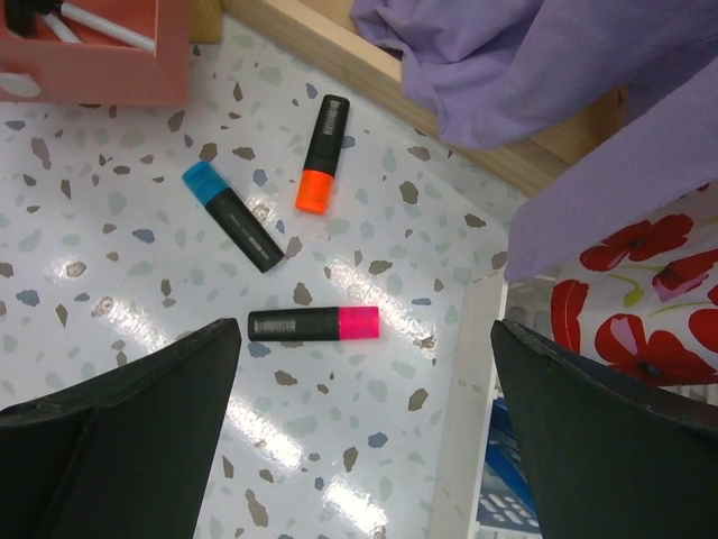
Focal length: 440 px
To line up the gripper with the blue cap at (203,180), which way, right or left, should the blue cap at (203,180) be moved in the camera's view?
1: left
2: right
2

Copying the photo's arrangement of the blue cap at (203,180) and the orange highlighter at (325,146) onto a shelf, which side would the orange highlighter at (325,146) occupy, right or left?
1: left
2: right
2

